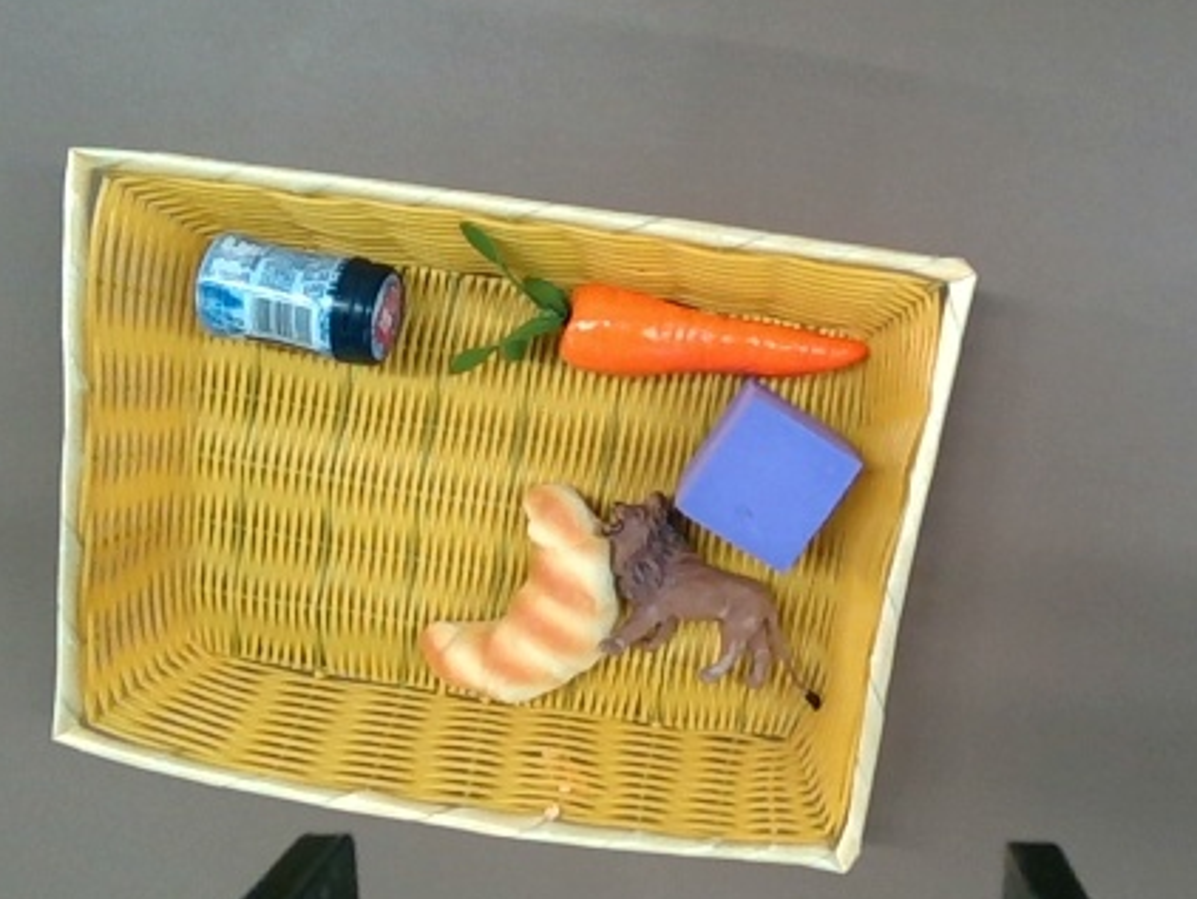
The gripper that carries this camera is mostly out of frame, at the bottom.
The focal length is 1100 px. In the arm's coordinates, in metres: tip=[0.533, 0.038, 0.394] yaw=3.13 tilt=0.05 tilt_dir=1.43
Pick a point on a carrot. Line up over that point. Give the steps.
Carrot: at (622, 333)
Spot straight below the gripper: (737, 475)
Offset right in the picture ≈ -0.053 m
Offset up in the picture ≈ 0.062 m
Picture right, in the arm's axes = (cos(yaw), sin(yaw)) = (cos(3.13), sin(3.13)) = (-1.000, 0.012)
Picture up, in the arm's axes = (-sin(yaw), cos(yaw)) = (-0.012, -1.000)
Move = offset right × picture right + offset up × picture up = -0.053 × (-1.000, 0.012) + 0.062 × (-0.012, -1.000) = (0.052, -0.063) m
Target = tip + move = (0.533, 0.038) + (0.052, -0.063) = (0.585, -0.025) m
Length of the move = √(0.052² + (-0.063)²) = 0.082 m
Lined up before moving (within 0.02 m)? 0.082 ≥ 0.02, so no
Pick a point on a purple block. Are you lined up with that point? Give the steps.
Purple block: at (767, 477)
Spot straight below the gripper: (737, 475)
Offset right in the picture ≈ 0.013 m
Offset up in the picture ≈ -0.001 m
Picture right, in the arm's axes = (cos(yaw), sin(yaw)) = (cos(3.13), sin(3.13)) = (-1.000, 0.012)
Picture up, in the arm's axes = (-sin(yaw), cos(yaw)) = (-0.012, -1.000)
Move = offset right × picture right + offset up × picture up = 0.013 × (-1.000, 0.012) + (-0.001) × (-0.012, -1.000) = (-0.013, 0.001) m
Target = tip + move = (0.533, 0.038) + (-0.013, 0.001) = (0.520, 0.039) m
Length of the move = √((-0.013)² + 0.001²) = 0.013 m
Lined up (within 0.02 m)? 0.013 < 0.02, so yes
